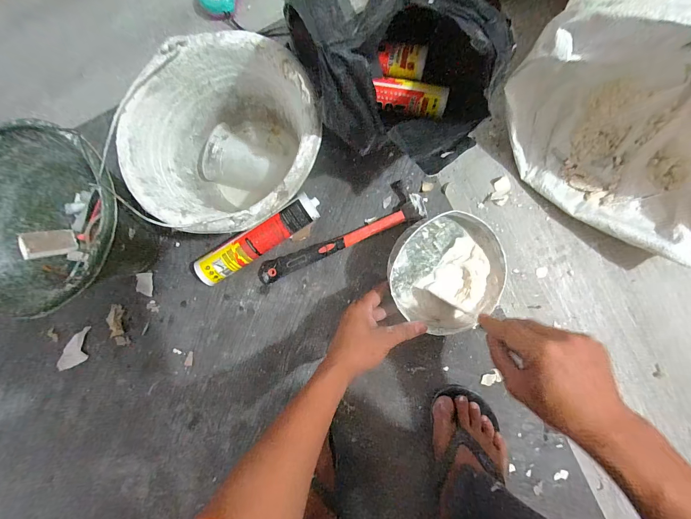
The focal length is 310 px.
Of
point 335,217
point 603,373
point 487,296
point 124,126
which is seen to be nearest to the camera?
point 603,373

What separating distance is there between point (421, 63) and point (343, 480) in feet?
2.161

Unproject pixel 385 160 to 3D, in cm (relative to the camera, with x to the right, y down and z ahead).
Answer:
(6.6, -16.6, 51.2)

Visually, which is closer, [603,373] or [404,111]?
[603,373]

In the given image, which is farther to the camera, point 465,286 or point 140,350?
point 140,350

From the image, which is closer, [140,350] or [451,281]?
[451,281]

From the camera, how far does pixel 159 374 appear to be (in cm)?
54.5

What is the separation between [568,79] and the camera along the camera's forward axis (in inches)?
18.26

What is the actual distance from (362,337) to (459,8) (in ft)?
1.215

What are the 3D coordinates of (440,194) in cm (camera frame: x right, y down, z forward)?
(15.8, -10.8, 51.2)

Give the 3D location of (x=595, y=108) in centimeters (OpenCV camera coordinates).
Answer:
(39.2, -23.6, 48.0)

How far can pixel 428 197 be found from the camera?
1.689 feet

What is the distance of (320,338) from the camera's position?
52.0cm

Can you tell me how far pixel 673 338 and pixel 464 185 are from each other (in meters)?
0.394

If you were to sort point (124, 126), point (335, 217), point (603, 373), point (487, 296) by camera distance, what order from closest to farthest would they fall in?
point (603, 373), point (124, 126), point (487, 296), point (335, 217)

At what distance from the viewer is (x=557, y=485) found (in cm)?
47.5

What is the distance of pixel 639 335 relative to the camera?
0.478 metres

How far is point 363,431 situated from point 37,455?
603 mm

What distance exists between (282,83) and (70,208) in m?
0.417

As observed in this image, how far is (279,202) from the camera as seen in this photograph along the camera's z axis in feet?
1.210

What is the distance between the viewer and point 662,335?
474 millimetres

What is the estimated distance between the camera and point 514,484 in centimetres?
47.7

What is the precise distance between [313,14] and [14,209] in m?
0.526
